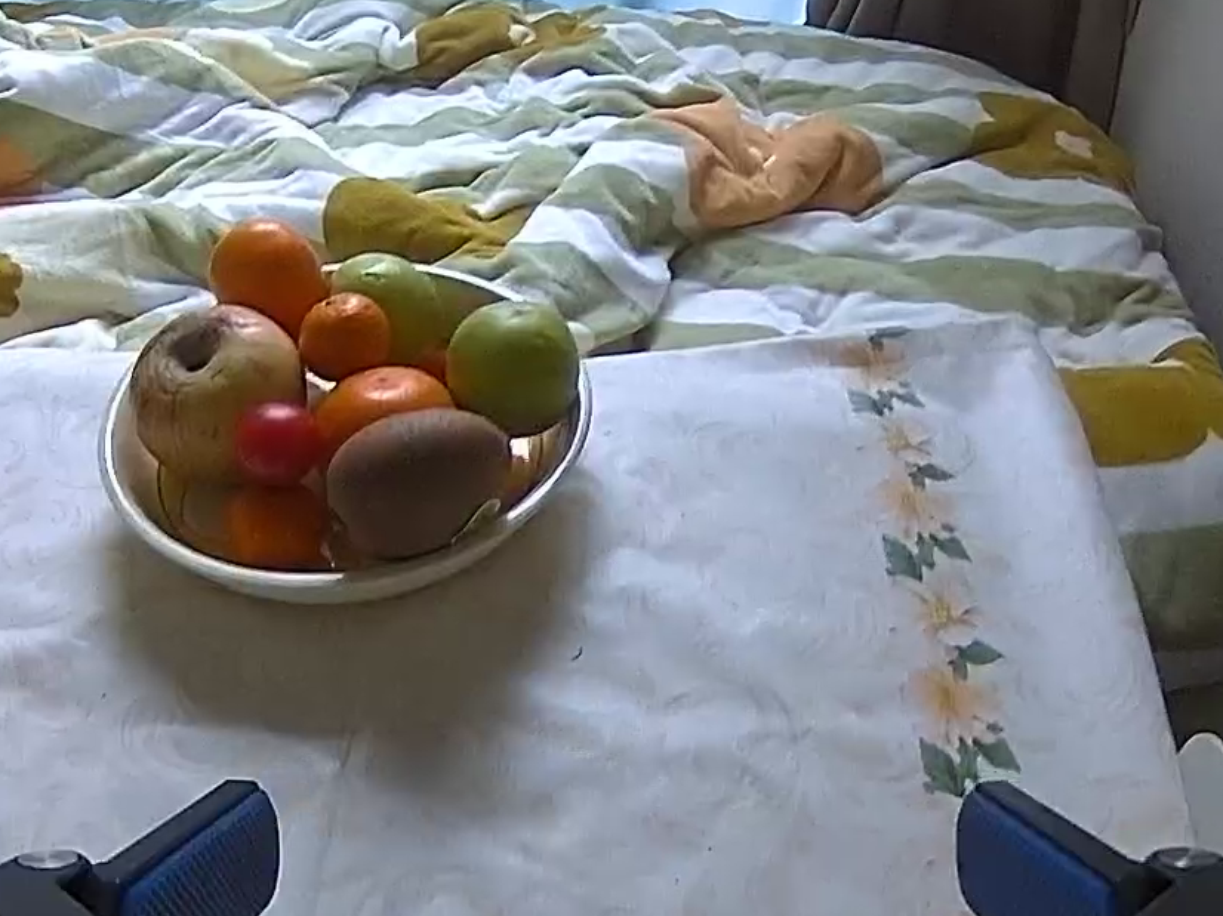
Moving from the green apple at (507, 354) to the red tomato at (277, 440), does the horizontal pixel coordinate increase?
no

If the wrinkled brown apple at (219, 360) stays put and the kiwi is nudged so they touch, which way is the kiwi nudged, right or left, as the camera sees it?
left

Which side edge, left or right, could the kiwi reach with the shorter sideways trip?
left

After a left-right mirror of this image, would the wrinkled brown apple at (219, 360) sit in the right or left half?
right

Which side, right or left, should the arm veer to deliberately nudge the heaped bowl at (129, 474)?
left

